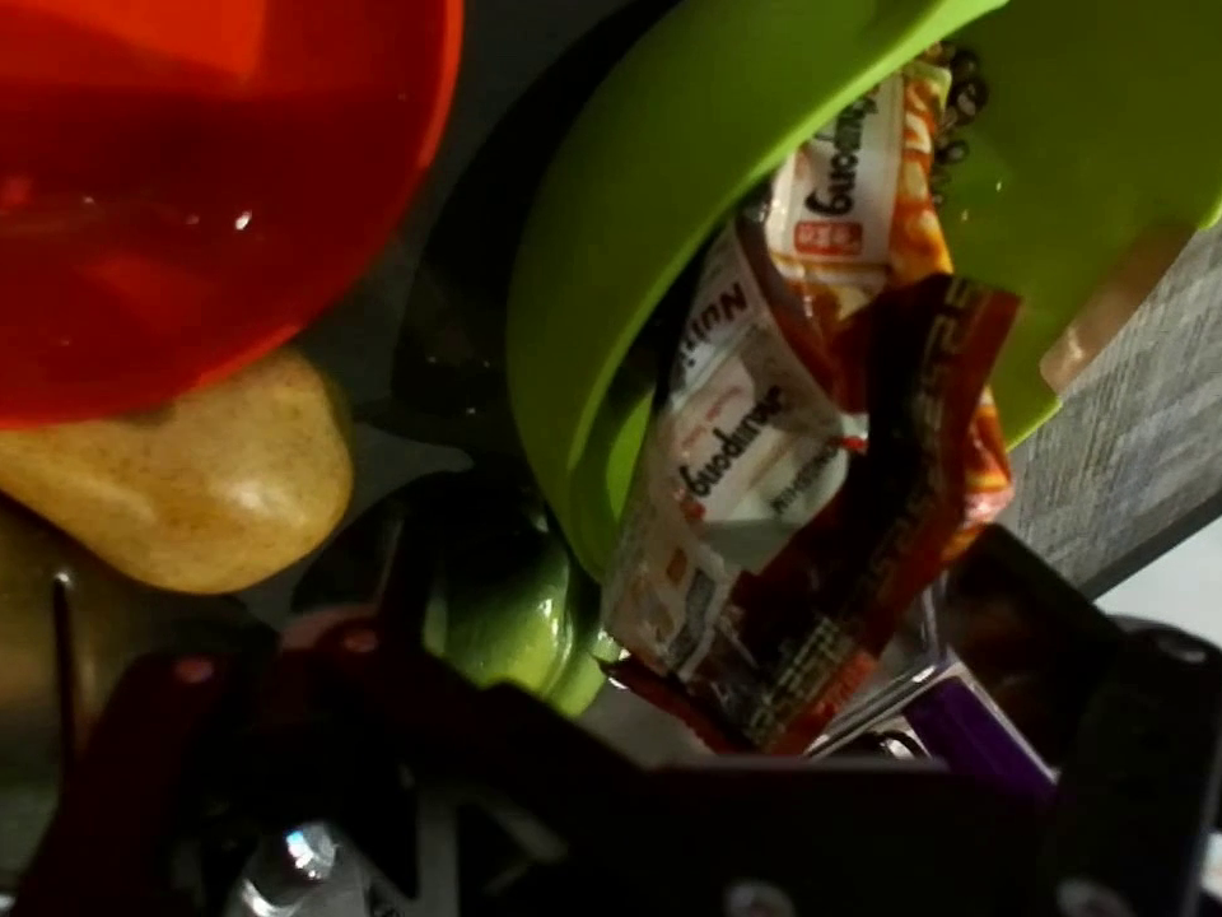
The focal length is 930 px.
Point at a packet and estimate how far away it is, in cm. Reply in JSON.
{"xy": [817, 488], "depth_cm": 15.7}
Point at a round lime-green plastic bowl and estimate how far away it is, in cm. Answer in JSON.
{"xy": [1113, 135], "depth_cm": 24.2}
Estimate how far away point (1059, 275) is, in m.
0.276
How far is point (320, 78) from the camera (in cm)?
17.9
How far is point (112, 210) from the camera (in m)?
0.193
